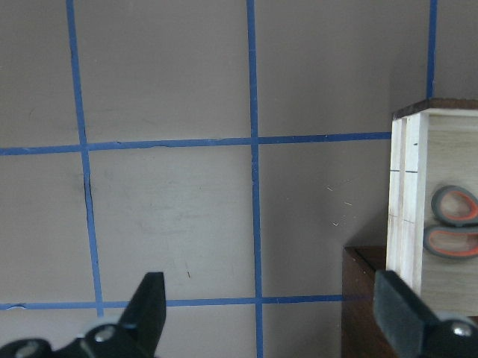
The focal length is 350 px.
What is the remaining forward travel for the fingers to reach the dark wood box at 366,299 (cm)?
About 24.0 cm.

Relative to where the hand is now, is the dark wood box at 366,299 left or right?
Right.

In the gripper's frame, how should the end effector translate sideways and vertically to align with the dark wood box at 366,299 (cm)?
Right: 13.6 cm, down: 11.1 cm.

